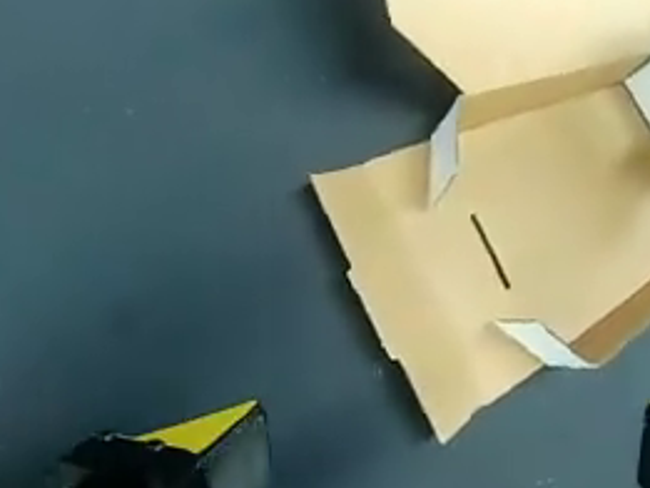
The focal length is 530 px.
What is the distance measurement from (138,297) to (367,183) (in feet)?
0.409

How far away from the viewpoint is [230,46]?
10.34 inches

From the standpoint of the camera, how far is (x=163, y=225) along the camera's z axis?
0.233 metres

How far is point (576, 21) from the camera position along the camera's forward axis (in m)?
0.267

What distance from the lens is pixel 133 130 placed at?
0.784ft

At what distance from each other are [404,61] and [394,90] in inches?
0.90

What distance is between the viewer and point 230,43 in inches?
10.35

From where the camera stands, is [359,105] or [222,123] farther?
[359,105]

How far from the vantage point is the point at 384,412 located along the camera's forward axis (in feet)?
0.781

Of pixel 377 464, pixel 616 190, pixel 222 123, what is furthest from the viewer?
pixel 616 190

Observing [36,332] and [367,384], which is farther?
[367,384]

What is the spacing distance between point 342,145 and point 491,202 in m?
0.090

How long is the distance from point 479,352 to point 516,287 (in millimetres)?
44

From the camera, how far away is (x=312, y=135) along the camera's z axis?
0.860ft

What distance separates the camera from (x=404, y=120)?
0.279 metres

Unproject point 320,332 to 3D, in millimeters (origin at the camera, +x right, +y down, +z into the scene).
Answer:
(-3, 40, 240)

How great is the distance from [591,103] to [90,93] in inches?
12.49

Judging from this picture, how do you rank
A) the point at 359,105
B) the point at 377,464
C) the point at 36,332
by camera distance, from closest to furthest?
1. the point at 36,332
2. the point at 377,464
3. the point at 359,105

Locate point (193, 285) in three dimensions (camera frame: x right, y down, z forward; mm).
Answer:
(-60, 18, 230)

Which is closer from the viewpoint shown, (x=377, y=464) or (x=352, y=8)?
(x=377, y=464)

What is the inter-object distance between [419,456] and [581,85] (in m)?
0.253

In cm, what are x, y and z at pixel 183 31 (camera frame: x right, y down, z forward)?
(-8.1, -11.0, 25.7)

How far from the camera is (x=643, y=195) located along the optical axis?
0.318m
